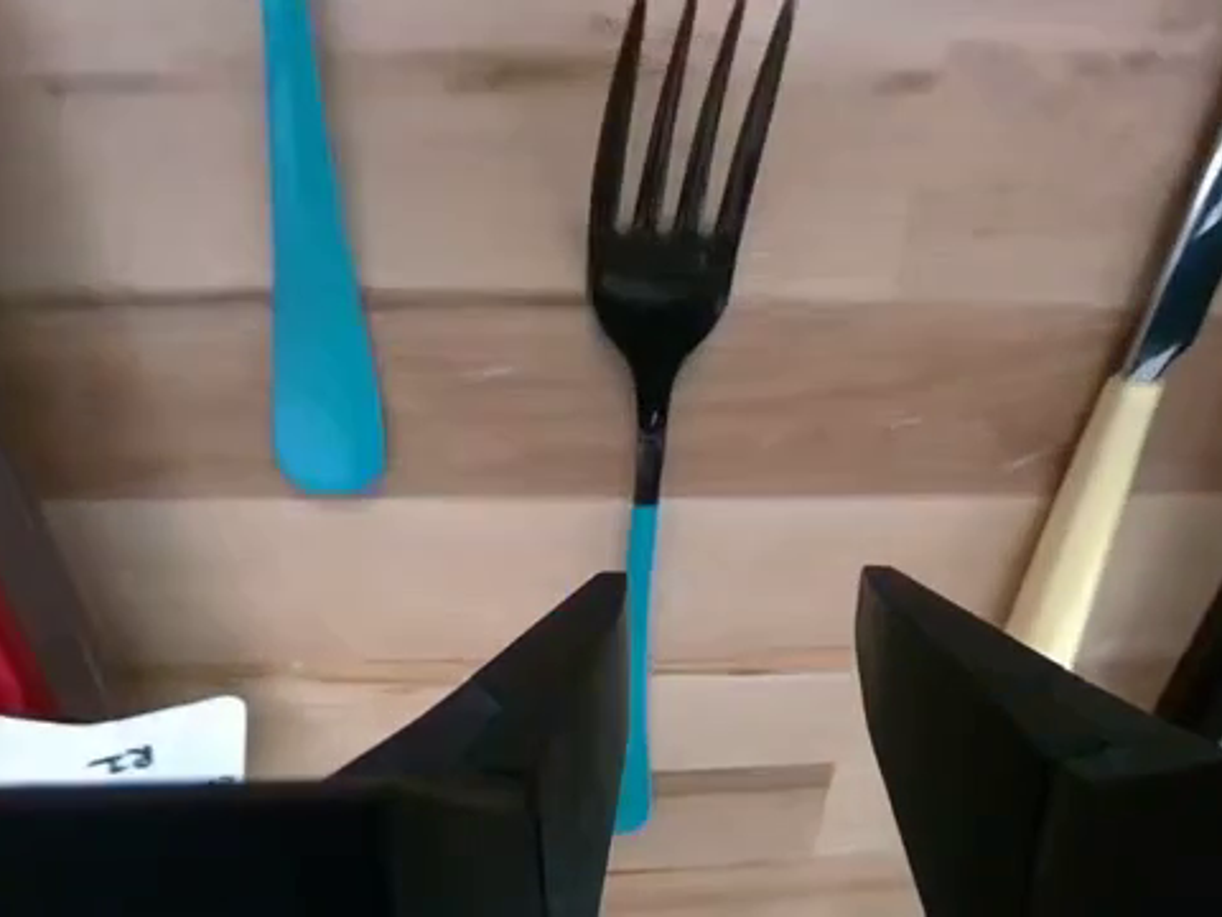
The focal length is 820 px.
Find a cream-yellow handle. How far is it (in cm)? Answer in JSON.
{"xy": [1050, 612], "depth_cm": 19.3}
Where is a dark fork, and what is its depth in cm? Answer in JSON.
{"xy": [660, 266], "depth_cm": 14.7}
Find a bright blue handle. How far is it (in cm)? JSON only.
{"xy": [327, 393], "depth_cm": 14.9}
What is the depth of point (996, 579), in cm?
19.9
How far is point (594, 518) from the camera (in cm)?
17.8
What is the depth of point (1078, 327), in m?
0.17
